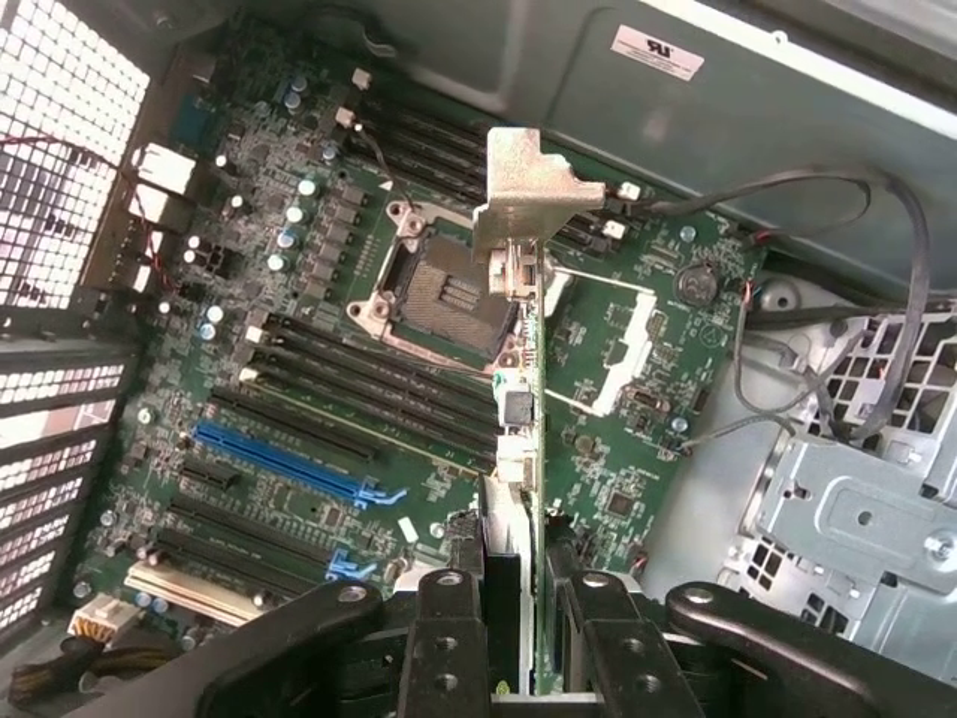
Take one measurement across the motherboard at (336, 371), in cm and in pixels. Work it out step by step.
Actual span ~ 29.3 cm
Opposite edges: (140, 302), (667, 489)
Span in pixels = sqrt((667 - 140)**2 + (489 - 302)**2) = 559 px
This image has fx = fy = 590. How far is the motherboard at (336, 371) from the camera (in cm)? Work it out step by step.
Depth = focal length * actual span / span in pixels = 590 * 29.3 / 559 = 30.9 cm
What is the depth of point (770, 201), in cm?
27.2
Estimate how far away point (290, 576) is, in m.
0.312
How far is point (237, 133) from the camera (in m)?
0.300
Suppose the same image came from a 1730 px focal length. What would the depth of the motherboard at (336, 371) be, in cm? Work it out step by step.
Depth = focal length * actual span / span in pixels = 1730 * 29.3 / 559 = 90.7 cm
